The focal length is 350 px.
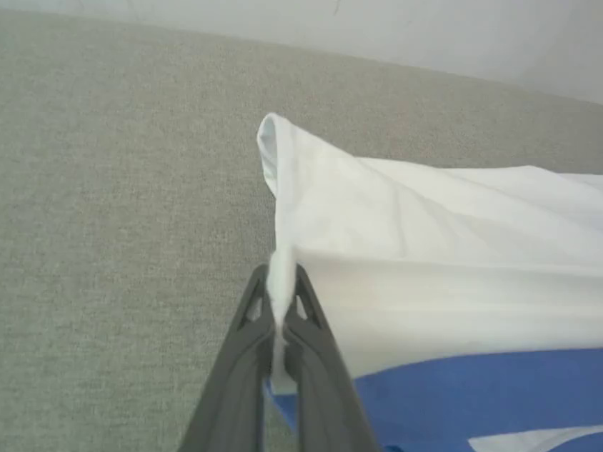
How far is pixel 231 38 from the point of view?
323 mm

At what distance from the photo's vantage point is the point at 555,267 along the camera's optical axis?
19.5cm

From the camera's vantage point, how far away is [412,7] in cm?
47.9

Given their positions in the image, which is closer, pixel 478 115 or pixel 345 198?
pixel 345 198

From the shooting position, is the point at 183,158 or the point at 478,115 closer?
the point at 183,158

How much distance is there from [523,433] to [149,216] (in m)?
0.207

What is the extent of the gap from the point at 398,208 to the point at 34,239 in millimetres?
191

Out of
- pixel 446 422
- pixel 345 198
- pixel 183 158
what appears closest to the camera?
pixel 446 422

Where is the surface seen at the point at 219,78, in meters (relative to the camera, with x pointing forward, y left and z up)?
(0.281, 0.066, 0.118)

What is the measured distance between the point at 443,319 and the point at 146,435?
140 mm

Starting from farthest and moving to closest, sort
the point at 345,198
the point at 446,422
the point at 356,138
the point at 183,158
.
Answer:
the point at 356,138 > the point at 183,158 > the point at 345,198 > the point at 446,422

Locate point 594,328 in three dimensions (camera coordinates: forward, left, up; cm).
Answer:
(18.2, -15.2, -5.3)

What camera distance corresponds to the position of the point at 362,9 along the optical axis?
474 mm

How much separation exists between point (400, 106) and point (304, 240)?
0.194 metres

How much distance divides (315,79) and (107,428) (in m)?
0.282

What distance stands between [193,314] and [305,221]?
0.234ft

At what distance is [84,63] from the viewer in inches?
10.43

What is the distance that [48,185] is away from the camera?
0.192m

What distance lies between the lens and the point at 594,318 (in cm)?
18.6

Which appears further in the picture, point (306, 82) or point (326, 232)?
point (306, 82)

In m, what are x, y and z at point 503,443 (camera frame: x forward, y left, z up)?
(0.146, -0.083, -0.090)

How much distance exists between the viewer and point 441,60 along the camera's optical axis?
0.557 m

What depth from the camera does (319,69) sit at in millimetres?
315
